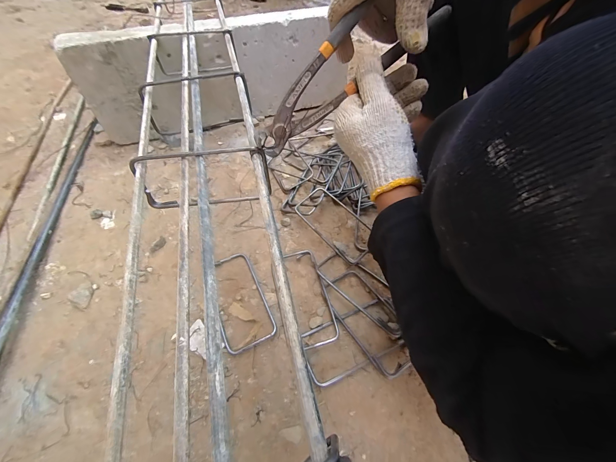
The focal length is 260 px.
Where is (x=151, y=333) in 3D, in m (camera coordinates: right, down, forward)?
(-0.213, 0.139, 0.358)

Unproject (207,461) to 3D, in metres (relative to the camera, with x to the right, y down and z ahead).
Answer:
(-0.105, 0.240, 0.274)

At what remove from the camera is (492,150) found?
0.101 metres

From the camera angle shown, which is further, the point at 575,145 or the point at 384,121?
the point at 384,121

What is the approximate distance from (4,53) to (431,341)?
4.915ft

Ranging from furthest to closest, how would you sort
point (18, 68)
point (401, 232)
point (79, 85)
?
point (18, 68) → point (79, 85) → point (401, 232)

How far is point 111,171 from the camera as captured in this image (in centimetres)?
56.0

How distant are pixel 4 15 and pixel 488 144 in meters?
2.071

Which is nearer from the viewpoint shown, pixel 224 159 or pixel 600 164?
pixel 600 164

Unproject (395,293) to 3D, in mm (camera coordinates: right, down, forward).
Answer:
(80, 56, 240)

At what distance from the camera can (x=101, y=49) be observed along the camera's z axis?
0.487 m

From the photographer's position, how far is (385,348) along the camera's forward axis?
35.1 cm

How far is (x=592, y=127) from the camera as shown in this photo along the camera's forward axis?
80 mm

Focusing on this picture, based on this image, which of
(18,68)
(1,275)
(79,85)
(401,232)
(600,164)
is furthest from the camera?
(18,68)

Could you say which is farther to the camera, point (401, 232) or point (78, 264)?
point (78, 264)

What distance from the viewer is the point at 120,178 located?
53.6 cm

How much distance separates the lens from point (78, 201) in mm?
494

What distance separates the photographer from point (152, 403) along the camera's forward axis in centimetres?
30.5

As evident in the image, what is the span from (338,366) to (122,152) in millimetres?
639

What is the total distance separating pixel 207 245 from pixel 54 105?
2.786ft

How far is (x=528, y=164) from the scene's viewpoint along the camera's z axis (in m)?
0.092

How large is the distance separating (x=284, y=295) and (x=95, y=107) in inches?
24.88

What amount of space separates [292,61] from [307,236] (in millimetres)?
445
